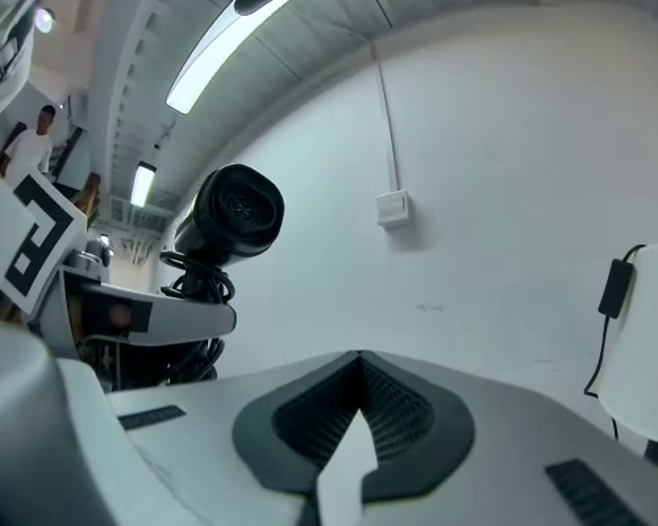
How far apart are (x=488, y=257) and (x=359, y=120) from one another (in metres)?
0.67

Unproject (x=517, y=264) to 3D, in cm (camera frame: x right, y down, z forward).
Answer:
(40.7, 1.2, 31.9)

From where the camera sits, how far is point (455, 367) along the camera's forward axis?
37.5cm

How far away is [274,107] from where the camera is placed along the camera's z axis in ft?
3.82

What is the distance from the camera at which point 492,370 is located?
0.32 m

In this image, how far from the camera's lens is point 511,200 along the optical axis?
33.4cm

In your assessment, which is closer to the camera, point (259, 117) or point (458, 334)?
point (458, 334)

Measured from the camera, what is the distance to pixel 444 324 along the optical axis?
0.41 meters

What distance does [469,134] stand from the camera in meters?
0.40

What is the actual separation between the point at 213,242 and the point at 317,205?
2.020 ft

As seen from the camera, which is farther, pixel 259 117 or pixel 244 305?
pixel 259 117

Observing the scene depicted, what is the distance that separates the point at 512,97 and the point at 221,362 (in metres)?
1.71

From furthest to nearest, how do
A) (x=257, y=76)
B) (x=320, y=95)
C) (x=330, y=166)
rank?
(x=257, y=76)
(x=320, y=95)
(x=330, y=166)

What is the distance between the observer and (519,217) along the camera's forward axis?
32.2 centimetres

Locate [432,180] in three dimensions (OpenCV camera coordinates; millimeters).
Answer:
(276, -222, 463)

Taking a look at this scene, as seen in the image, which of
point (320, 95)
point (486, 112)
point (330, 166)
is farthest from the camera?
point (320, 95)

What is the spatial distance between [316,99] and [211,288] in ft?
3.73

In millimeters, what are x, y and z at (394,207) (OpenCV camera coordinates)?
(167, -145, 480)

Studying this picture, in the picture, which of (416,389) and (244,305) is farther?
(244,305)

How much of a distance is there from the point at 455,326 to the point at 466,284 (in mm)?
101

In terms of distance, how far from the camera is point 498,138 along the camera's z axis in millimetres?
351

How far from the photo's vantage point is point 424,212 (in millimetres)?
469

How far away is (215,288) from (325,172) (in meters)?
0.68
